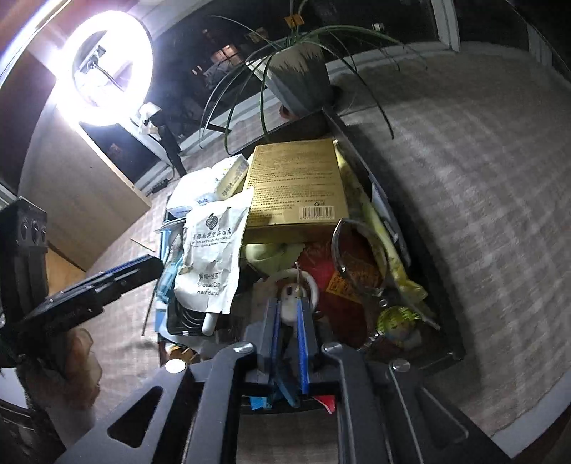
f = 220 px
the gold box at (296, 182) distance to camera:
18.2 cm.
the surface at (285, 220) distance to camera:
15.8 cm.
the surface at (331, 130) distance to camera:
29.2 cm.
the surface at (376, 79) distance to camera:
31.5 cm.
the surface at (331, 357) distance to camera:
6.6 cm.
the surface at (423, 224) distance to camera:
19.6 cm.
